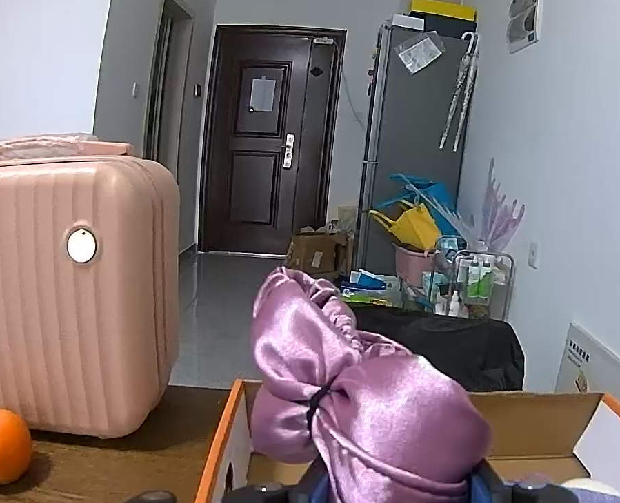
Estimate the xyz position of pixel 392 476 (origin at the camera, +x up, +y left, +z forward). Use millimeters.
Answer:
(-54, -19, 115)

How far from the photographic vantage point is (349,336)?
0.158 metres

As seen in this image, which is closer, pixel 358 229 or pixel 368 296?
pixel 368 296

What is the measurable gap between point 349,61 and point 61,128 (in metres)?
2.804

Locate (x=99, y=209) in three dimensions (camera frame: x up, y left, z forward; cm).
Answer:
(3.6, 16.0, 36.8)

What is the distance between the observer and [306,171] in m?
4.756

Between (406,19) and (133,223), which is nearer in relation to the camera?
(133,223)

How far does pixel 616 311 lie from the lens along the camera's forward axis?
46.32 inches

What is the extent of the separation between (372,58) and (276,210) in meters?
1.655

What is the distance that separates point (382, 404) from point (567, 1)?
197.3 cm

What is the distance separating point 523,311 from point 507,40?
1.323 m

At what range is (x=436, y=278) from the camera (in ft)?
7.457

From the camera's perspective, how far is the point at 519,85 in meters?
2.061

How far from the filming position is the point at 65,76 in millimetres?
2432

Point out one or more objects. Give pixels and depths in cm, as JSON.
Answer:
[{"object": "pink suitcase", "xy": [27, 298], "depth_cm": 37.9}, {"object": "open cardboard box", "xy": [552, 422], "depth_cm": 40.9}, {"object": "brown table", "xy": [96, 470], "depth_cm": 37.7}]

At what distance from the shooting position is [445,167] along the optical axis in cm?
295.2

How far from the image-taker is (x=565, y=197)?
156.3 centimetres

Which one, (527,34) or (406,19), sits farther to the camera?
(406,19)
